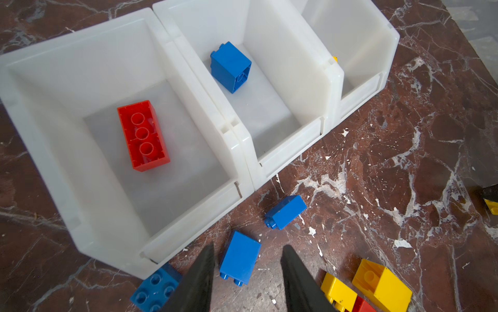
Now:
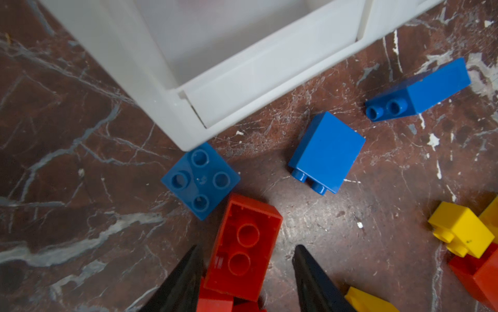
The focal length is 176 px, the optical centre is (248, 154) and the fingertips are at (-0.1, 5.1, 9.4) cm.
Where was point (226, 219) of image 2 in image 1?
out of view
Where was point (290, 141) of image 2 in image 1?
[219, 249]
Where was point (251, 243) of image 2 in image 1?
out of view
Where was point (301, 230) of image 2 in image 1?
out of view
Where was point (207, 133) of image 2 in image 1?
[159, 265]
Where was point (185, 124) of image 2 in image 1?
[144, 268]
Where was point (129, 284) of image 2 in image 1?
out of view
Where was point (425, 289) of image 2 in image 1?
out of view
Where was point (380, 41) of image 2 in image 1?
[268, 180]
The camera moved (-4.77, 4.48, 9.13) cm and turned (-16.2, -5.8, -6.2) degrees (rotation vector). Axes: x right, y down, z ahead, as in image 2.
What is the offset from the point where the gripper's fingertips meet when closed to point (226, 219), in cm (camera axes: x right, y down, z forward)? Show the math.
In image 1: out of view, so can't triangulate
Estimated depth ≈ 9.6 cm
Right of the camera ≈ -1.2 cm
Down from the camera ≈ 3.3 cm
From the fingertips = (right, down, depth) - fingertips = (-1.2, 3.3, 9.6) - (-0.1, 5.1, 9.4) = (-1.1, -1.8, 0.2) cm
Between the fingers? maybe
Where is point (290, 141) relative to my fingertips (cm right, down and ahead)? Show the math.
In image 1: (219, 249)
Lens distortion: small
Without the rotation = (219, 249) rotated by (16.2, 5.8, 6.2) degrees = (233, 189)
Shift in x = 233 - 290 = -57 px
Pixels from centre = 233 - 248 = -15 px
Depth = (focal length * move right - pixels from centre * move ahead) / shift = (176 * (-4.77) - (-15) * 9.13) / (-57) = (-839.52 - (-136.95)) / (-57) = -702.57 / (-57) = 12.3 cm
Right of the camera = (x - centre x) * depth / focal length = (290 - 248) * 12.3 / 176 = 2.9 cm
Down from the camera = (y - centre y) * depth / focal length = (141 - 154) * 12.3 / 176 = -0.9 cm
From the fingertips = (right, down, depth) - fingertips = (2.9, -0.9, 12.3) - (-0.1, 5.1, 9.4) = (3.0, -6.0, 2.9) cm
Between the fingers? no
